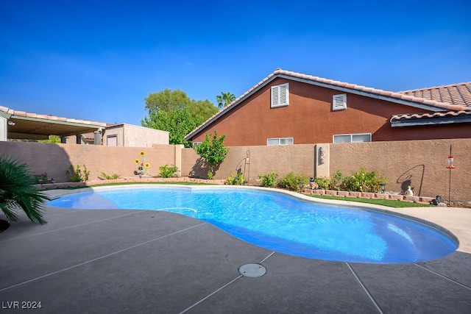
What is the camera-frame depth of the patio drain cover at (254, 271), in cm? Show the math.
Edges: (238, 270), (266, 270)
True size parallel to the image plane ≈ 37.8 cm
Size in pixels = 266 - 238 = 28 px
Focal length ≈ 220 px
Depth = focal length × true size / size in pixels = 220 × 37.8 / 28 = 297.0 cm
